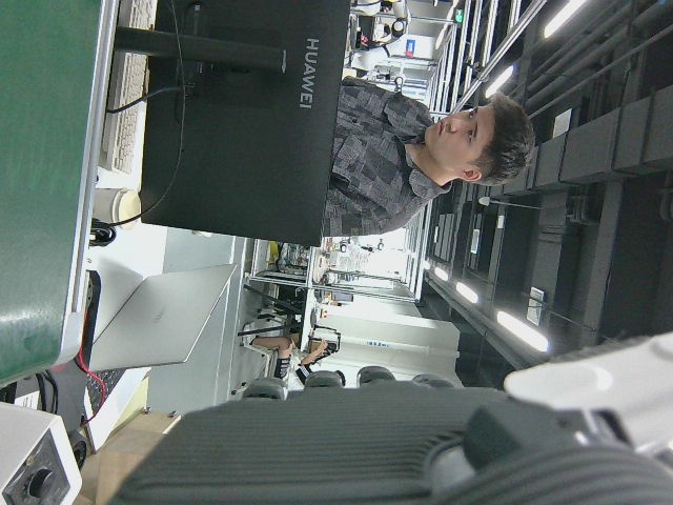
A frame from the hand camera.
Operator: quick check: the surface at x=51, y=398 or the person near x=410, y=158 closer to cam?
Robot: The surface at x=51, y=398
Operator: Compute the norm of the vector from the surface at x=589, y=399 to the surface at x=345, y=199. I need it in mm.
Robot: 1045 millimetres
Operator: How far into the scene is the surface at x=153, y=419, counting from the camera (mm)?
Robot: 1021 millimetres
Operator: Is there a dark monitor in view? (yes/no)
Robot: Yes
